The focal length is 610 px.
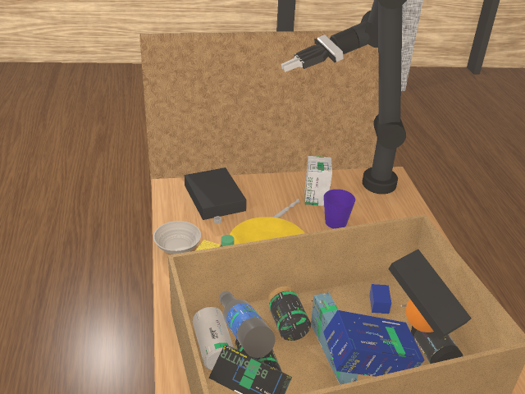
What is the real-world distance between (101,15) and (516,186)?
271.2 cm

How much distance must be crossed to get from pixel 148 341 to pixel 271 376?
1.226m

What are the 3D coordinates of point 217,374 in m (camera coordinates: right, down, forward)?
(-0.077, 0.307, 1.050)

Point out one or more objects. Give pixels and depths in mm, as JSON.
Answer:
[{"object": "box", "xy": [429, 294], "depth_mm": 1186}]

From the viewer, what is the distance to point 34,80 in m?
3.831

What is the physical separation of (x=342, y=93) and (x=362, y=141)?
0.679 ft

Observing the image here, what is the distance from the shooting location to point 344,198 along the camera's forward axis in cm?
163.7

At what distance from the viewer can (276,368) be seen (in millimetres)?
1127

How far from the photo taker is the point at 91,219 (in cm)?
271.9

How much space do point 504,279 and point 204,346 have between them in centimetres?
172.0

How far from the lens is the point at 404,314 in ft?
4.516

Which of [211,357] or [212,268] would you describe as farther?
[212,268]

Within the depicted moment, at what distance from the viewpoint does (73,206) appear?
2791 mm

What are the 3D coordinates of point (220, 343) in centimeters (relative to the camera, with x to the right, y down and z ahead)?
(-8.4, 29.0, 120.1)

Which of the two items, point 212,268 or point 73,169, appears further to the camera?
point 73,169

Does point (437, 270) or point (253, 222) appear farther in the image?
point (253, 222)

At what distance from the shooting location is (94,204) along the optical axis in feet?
9.214

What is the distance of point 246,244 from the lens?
4.248 feet
